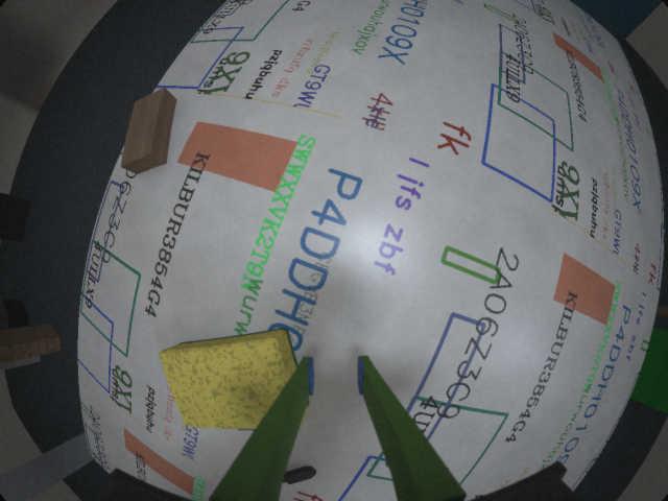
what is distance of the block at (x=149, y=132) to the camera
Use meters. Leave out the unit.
0.171

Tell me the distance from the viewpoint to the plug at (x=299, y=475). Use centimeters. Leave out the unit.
15.9

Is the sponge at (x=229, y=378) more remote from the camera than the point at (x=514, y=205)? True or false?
False.

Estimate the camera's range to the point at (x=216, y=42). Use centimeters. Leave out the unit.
20.5

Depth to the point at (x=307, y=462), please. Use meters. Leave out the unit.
0.167

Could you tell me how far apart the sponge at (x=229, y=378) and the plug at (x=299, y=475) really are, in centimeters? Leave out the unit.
11.6

